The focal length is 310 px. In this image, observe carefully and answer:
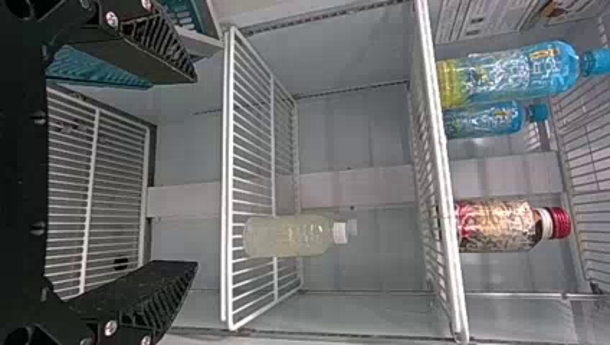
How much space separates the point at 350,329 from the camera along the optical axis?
41.0 cm

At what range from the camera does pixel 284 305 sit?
0.582m

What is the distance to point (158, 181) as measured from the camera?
91.8cm

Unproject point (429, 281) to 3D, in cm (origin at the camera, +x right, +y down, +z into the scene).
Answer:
(24.4, 22.5, 63.5)

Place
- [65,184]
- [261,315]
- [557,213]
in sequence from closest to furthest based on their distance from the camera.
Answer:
[557,213], [261,315], [65,184]

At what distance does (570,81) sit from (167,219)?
2.975 feet

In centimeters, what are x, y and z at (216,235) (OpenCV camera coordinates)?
(-24.8, 17.0, 83.1)

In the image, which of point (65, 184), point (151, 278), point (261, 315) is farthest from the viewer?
point (65, 184)

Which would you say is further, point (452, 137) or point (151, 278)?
point (452, 137)

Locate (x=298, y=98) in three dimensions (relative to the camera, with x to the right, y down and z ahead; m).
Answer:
(-0.028, -0.182, 0.783)

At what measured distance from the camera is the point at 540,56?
1.217 ft

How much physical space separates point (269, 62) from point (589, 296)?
72.7 cm

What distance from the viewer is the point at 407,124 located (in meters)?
0.733

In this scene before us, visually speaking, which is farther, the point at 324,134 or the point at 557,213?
the point at 324,134

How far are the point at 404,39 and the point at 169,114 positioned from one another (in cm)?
64.3

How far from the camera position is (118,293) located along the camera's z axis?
12.3cm

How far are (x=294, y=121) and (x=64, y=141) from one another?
52.2 centimetres

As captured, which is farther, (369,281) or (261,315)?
(369,281)

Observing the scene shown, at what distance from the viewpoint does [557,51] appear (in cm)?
36.8

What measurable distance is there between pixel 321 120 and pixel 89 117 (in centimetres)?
56.0

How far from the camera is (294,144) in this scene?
0.783 meters

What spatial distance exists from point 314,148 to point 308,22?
338 mm

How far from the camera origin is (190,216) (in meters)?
0.836
